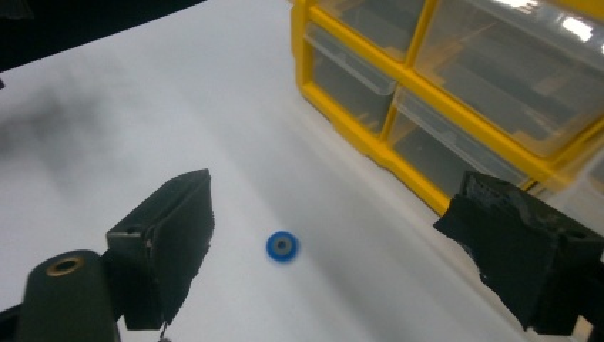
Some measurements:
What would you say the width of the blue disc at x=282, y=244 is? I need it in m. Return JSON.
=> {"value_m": 0.028}
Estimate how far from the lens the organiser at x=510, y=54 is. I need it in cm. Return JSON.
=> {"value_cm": 18.3}
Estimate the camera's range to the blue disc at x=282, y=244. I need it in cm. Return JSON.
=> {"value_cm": 28.9}
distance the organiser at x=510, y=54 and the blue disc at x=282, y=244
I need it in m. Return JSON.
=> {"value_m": 0.225}
